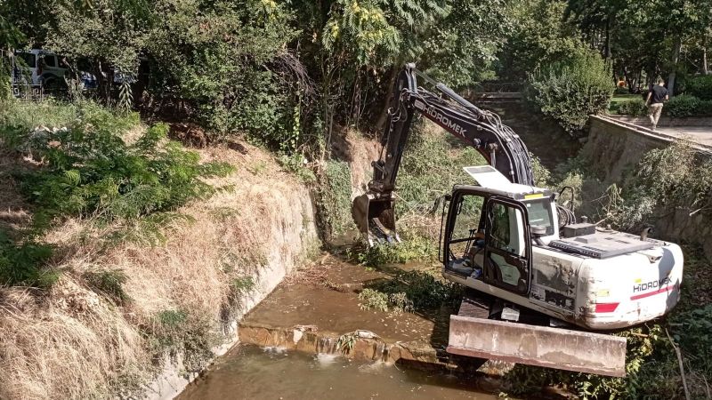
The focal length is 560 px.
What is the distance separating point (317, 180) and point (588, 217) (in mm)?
6614

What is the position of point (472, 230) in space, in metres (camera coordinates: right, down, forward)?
(1.94, 0.51, 9.36)

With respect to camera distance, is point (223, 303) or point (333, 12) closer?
point (223, 303)

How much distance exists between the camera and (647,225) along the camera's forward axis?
1174 centimetres

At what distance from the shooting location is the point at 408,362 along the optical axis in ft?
27.3

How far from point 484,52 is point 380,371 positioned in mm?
13985

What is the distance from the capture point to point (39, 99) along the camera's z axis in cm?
1366

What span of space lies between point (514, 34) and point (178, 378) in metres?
21.0

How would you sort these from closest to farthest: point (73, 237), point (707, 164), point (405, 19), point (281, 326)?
1. point (73, 237)
2. point (281, 326)
3. point (707, 164)
4. point (405, 19)

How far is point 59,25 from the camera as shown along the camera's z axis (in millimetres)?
12172

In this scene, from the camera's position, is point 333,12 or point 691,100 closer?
point 333,12

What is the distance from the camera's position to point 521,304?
7.82 metres

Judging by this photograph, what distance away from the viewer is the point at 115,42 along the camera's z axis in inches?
498

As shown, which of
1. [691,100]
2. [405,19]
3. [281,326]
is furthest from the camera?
[691,100]

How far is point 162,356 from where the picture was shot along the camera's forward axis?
7.12 meters

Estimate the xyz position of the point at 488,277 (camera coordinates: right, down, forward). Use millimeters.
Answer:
(1936, 1140, 8219)

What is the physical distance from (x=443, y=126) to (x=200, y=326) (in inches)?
207

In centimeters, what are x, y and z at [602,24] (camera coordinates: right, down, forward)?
(1477, -1051, 3356)

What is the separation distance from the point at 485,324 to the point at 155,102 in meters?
11.1

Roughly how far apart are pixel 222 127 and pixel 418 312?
6.60 m

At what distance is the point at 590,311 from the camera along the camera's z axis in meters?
6.90

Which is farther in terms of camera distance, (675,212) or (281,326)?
(675,212)

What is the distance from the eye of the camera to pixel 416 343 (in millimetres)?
8523
